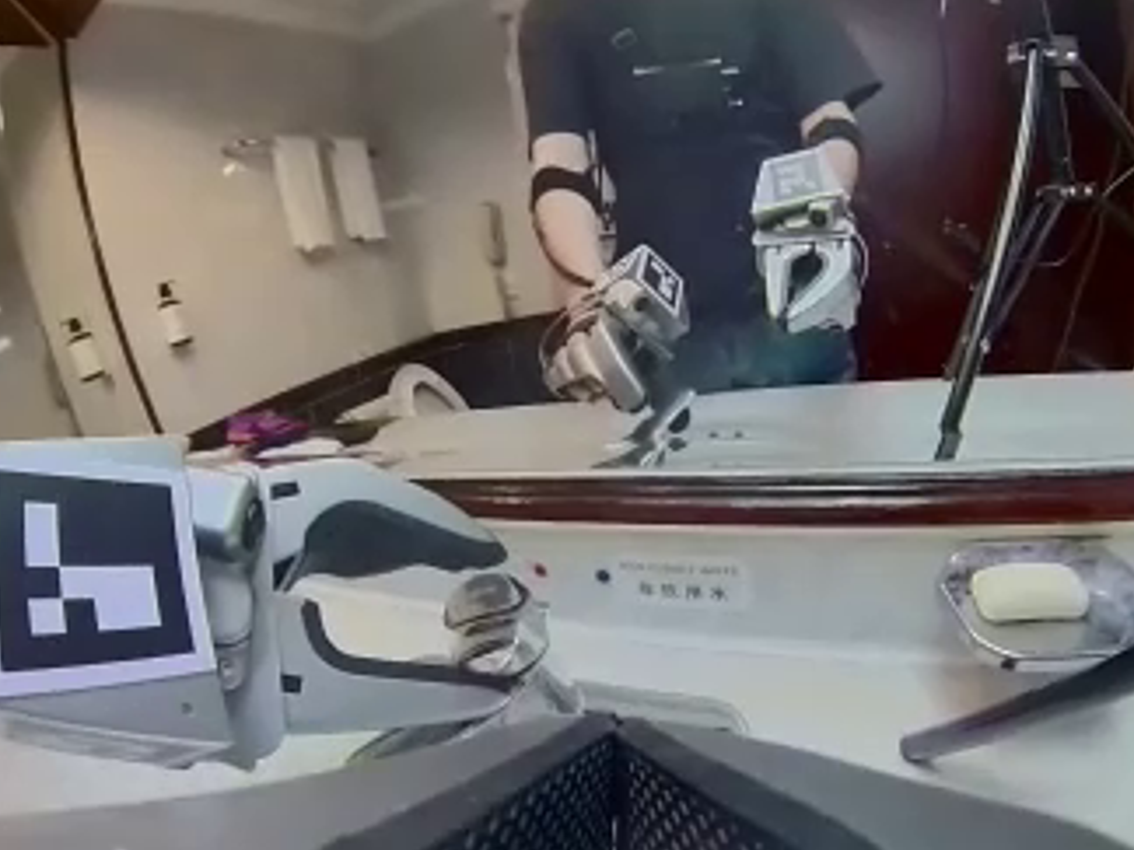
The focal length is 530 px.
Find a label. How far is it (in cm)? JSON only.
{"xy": [680, 582], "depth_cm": 35.3}
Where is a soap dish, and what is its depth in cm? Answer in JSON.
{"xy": [1041, 638], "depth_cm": 20.3}
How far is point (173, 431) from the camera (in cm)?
114.5
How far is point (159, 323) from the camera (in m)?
1.091
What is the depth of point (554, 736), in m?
0.098
